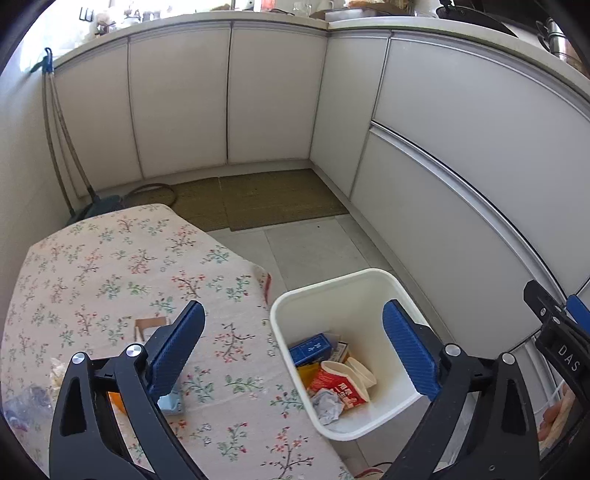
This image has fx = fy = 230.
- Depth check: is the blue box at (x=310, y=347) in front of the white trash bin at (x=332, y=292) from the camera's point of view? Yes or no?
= no
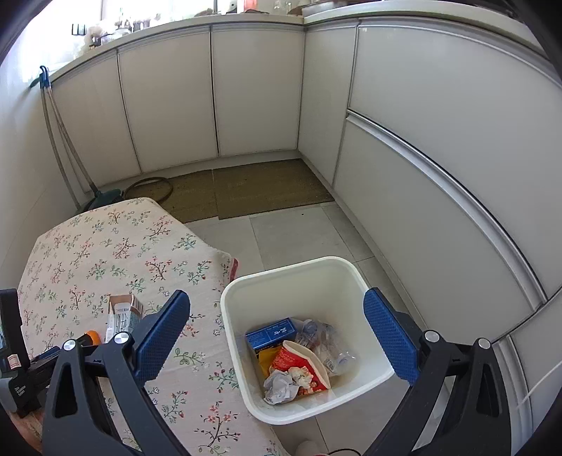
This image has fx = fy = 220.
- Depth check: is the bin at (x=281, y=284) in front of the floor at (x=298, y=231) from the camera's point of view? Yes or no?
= yes
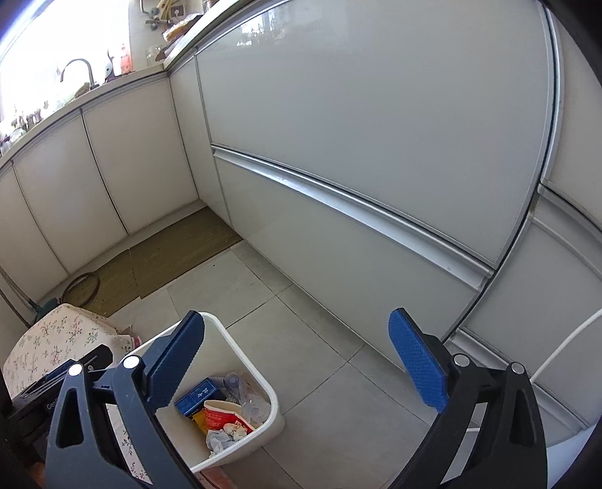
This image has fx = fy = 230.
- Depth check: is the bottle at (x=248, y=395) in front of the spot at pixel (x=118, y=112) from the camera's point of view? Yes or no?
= yes
